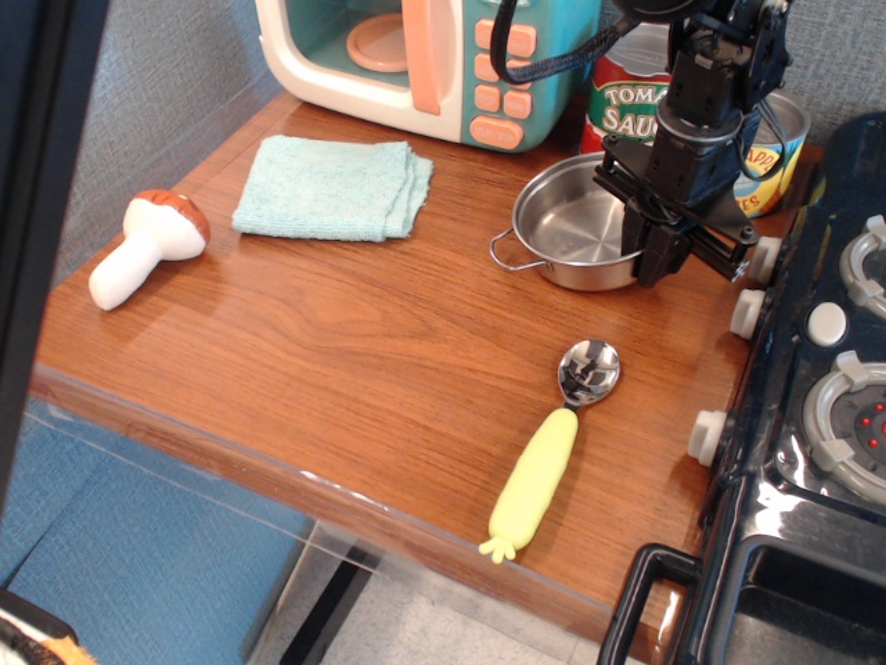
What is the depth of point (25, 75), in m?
0.131
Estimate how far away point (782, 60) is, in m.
0.384
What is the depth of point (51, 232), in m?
0.146
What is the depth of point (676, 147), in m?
0.413
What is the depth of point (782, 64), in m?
0.387
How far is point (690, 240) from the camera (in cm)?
44.7
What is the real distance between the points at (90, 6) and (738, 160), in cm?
36.8
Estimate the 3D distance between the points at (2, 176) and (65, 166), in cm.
1.1
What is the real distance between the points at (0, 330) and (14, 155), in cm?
3.2
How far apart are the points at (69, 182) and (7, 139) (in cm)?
1.3
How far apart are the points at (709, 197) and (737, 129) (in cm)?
4.4
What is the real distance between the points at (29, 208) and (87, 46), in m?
0.029
